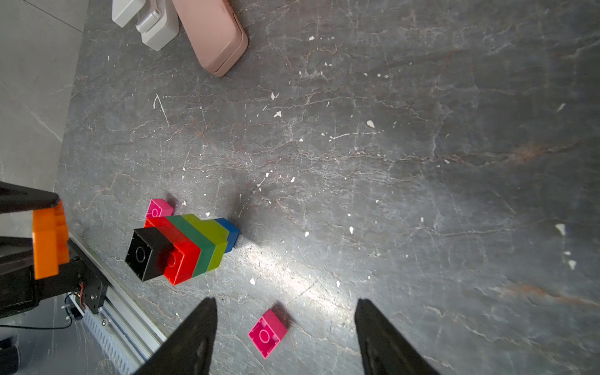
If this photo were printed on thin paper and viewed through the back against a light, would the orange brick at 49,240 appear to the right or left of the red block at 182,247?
Right
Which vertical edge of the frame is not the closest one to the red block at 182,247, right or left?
Right
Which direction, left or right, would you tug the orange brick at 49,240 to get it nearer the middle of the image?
Right
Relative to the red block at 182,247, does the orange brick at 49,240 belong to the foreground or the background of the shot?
The foreground
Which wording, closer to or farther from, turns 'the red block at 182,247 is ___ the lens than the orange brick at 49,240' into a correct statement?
Farther from
